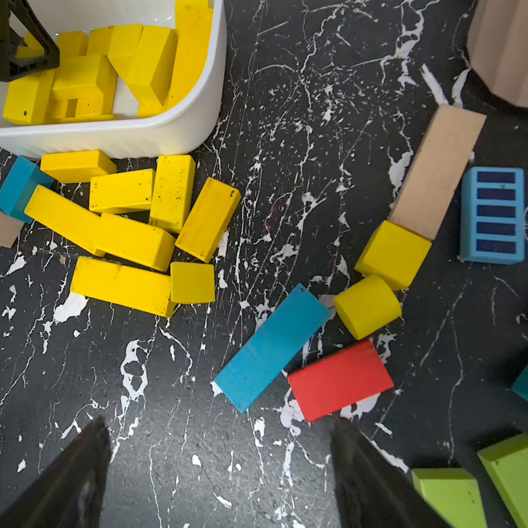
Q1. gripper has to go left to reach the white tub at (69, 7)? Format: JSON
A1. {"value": true}

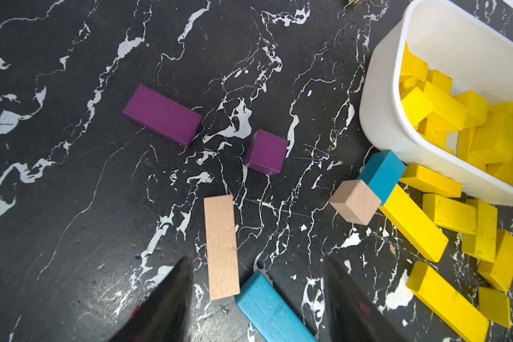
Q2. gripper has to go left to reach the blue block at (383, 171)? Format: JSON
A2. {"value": false}

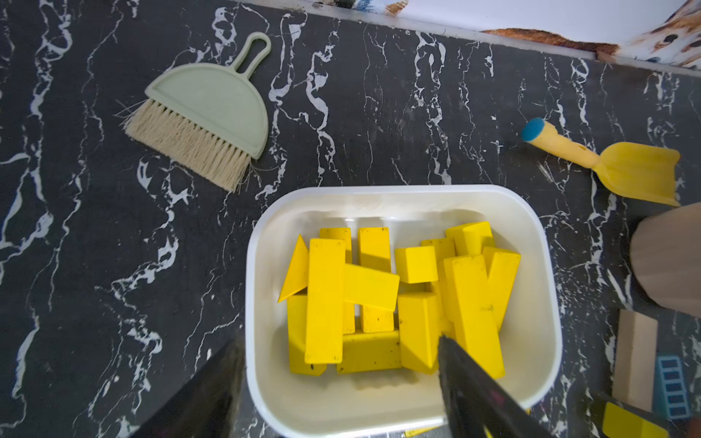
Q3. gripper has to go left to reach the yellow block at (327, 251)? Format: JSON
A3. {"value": true}

